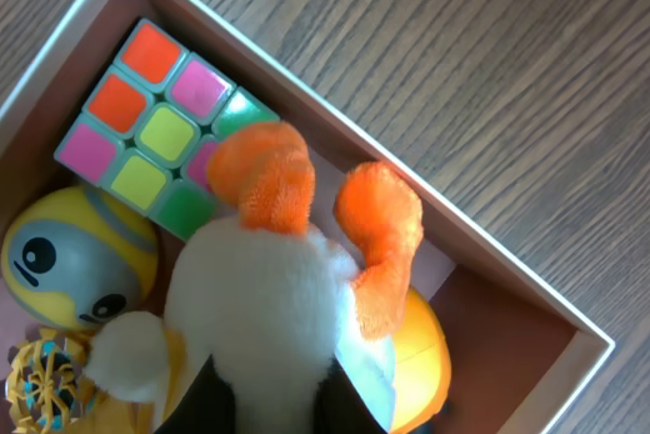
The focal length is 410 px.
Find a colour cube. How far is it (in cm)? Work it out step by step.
Location: (165, 108)
Edge pixels: (121, 199), (210, 67)
Size in the image = √((210 - 121)² + (199 - 67)²) = 159 px
Actual size ≈ 5.4 cm
Distance from the camera = focal length · actual size / size in the image = 410 · 5.4 / 159 = 13.9 cm
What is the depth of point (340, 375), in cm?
7.3
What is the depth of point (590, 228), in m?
0.228
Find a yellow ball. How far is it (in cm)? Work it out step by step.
Location: (79, 260)
Edge pixels: (20, 215), (138, 304)
Size in the image = √((138 - 20)² + (304 - 215)²) = 148 px
Actual size ≈ 5.3 cm
Distance from the camera = focal length · actual size / size in the image = 410 · 5.3 / 148 = 14.7 cm
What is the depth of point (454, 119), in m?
0.208
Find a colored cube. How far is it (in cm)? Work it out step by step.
Location: (151, 56)
Edge pixels: (127, 40), (174, 72)
Size in the image = √((174 - 127)² + (72 - 40)²) = 57 px
Actual size ≈ 1.8 cm
Distance from the camera = focal length · actual size / size in the image = 410 · 1.8 / 57 = 12.9 cm
